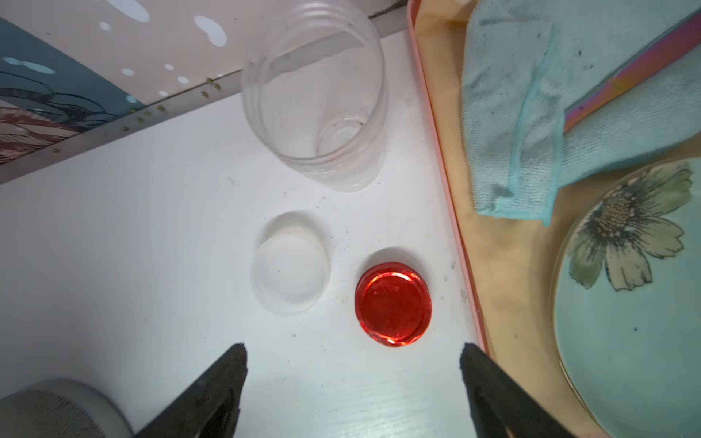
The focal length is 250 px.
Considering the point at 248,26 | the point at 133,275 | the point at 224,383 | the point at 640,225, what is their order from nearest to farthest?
the point at 224,383
the point at 640,225
the point at 248,26
the point at 133,275

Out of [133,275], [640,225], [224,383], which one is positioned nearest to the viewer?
[224,383]

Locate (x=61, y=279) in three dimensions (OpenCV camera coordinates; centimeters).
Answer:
(-29.7, 6.0, 25.1)

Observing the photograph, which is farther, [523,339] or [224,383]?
[523,339]

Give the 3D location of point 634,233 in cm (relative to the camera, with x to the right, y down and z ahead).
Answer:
(20.4, 1.2, 17.7)

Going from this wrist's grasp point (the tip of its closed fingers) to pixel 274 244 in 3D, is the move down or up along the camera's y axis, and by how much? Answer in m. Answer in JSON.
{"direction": "up", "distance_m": 0.027}

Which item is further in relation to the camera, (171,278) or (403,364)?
(171,278)

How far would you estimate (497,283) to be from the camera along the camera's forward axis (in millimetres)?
188

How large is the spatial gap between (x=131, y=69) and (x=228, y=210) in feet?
0.491

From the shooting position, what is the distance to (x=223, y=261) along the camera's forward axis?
231 mm

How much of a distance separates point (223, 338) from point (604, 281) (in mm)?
314

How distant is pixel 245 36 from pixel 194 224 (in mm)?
171

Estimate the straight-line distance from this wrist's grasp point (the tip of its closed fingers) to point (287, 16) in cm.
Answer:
13.1

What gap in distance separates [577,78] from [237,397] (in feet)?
0.920

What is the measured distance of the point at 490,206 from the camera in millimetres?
182

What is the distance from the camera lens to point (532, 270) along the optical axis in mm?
187

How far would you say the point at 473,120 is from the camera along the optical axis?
7.55 inches

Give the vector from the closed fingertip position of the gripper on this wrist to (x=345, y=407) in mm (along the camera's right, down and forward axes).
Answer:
(-6, 105, 120)

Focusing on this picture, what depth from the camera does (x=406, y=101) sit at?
0.215 meters

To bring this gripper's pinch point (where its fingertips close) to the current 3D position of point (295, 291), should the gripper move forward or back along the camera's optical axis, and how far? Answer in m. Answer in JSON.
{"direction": "forward", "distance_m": 0.124}

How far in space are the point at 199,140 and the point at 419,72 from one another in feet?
0.692

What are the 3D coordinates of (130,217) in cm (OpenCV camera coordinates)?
(-22.0, 0.1, 24.4)

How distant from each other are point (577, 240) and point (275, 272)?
9.23 inches

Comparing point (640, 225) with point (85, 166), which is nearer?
point (640, 225)

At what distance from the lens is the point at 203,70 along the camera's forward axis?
247mm

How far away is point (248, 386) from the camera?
0.225 metres

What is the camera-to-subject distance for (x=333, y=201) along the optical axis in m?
0.220
